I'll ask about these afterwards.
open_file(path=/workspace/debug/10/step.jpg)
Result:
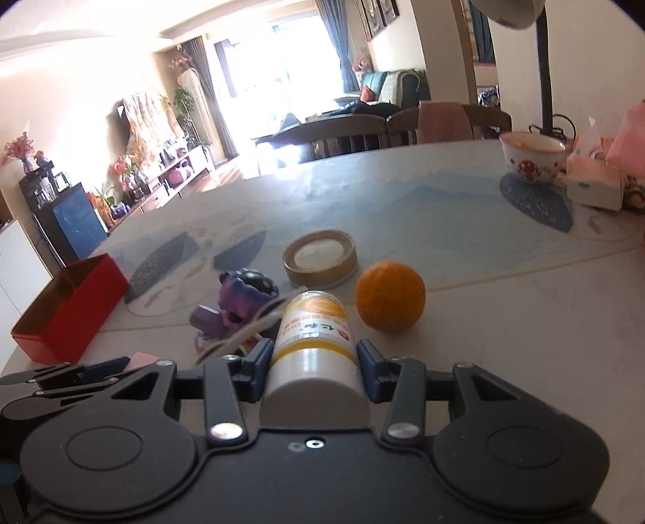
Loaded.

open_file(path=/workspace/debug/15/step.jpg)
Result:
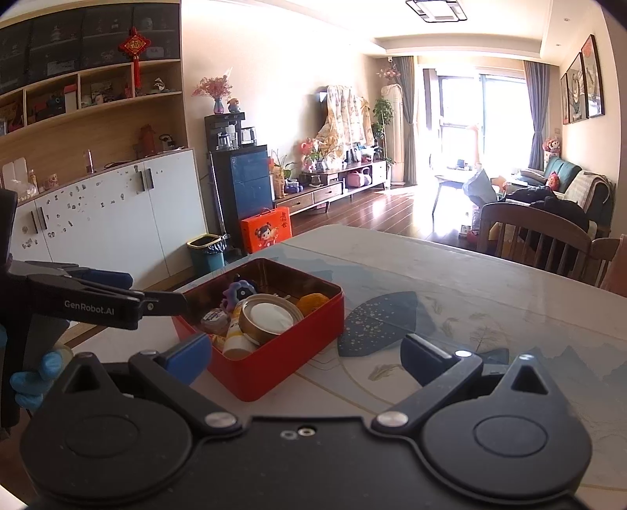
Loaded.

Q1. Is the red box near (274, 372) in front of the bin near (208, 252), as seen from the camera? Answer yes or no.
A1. Yes.

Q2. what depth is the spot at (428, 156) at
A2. It's about 447.2 cm away.

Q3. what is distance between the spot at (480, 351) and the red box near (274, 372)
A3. roughly 26.5 cm

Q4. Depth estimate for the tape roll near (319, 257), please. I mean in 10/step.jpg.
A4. The tape roll near (319, 257) sits about 30.3 cm away.

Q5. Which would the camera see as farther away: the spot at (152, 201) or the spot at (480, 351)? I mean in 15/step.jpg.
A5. The spot at (152, 201) is more distant.

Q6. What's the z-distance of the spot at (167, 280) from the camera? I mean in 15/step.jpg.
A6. It's 202.2 cm away.

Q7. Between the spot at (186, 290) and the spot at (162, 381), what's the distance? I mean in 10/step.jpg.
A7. My estimate is 30.5 cm.

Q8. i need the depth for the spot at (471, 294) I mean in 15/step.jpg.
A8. 44.5 cm from the camera.

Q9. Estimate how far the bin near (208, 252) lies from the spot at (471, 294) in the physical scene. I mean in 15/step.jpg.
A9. Just about 185.8 cm.

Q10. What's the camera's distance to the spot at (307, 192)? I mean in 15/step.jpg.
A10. Somewhere near 302.9 cm.

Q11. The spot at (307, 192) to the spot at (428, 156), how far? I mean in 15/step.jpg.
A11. They're about 275.2 cm apart.

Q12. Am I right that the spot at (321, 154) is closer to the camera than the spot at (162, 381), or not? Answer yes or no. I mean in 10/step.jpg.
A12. No.

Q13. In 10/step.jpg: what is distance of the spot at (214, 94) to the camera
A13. That's 386.4 cm.

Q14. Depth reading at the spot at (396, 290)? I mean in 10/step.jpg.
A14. It's 19.8 cm away.

